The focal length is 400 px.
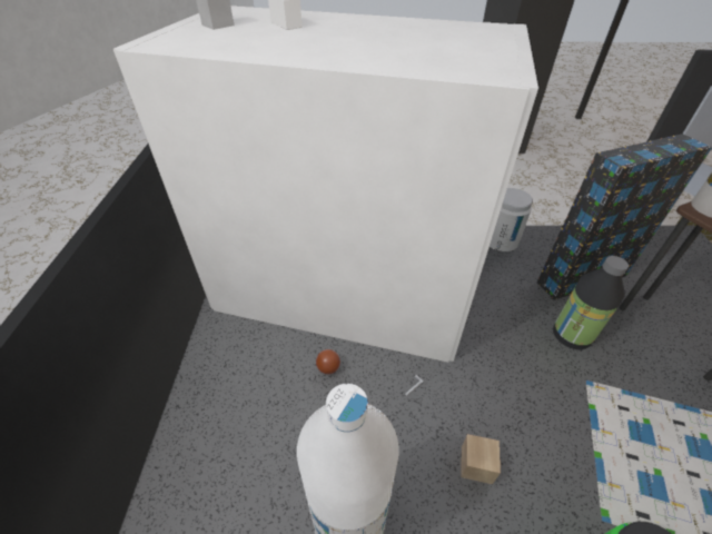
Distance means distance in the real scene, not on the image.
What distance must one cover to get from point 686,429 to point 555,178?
6.675 feet

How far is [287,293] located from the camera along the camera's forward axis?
0.662 meters

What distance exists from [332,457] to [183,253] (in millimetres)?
699

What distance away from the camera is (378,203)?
0.493 metres

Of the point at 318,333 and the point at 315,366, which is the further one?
the point at 318,333

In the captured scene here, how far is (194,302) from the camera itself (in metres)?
0.937

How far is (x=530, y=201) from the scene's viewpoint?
2.654 feet

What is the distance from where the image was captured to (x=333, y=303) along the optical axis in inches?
25.54

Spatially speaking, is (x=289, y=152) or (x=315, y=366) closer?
(x=289, y=152)

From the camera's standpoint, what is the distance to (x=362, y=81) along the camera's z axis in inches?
15.73

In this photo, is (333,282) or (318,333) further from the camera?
(318,333)

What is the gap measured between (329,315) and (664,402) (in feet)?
1.797

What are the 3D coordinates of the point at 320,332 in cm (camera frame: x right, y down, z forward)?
(-6.3, 11.7, 71.3)

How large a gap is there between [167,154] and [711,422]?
2.888 feet

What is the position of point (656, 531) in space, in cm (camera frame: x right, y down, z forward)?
(30.8, 27.1, 40.7)

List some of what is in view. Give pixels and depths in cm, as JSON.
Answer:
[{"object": "ball", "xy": [327, 362], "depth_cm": 63.3}, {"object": "box", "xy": [620, 207], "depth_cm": 64.5}, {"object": "bottle", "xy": [591, 305], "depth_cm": 62.5}, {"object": "jar", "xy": [511, 220], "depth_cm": 81.8}]

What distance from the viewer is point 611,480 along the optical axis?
542mm

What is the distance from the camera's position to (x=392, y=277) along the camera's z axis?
0.575 m
